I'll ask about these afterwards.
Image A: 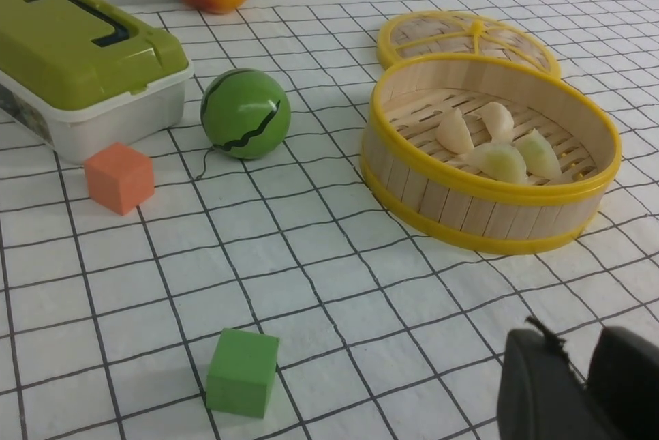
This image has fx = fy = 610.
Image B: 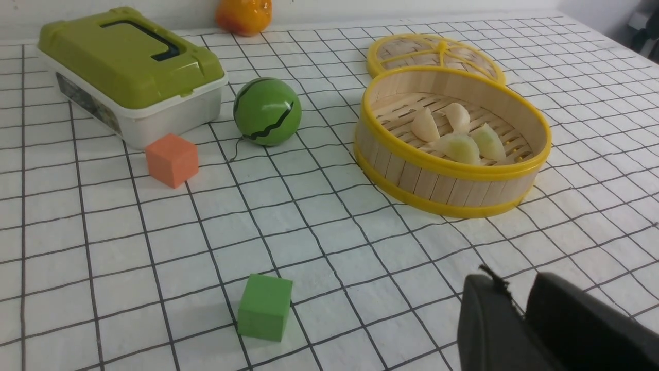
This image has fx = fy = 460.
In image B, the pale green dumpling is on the right.
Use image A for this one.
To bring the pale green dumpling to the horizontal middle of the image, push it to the left.
